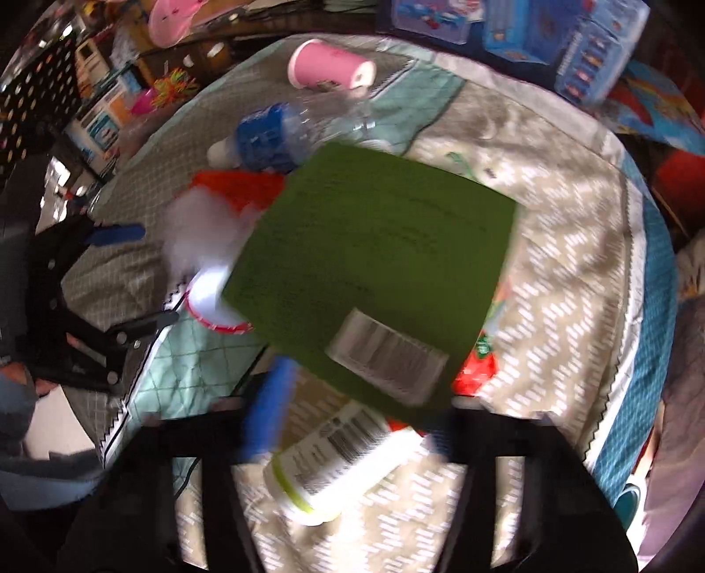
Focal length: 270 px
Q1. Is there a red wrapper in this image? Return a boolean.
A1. true

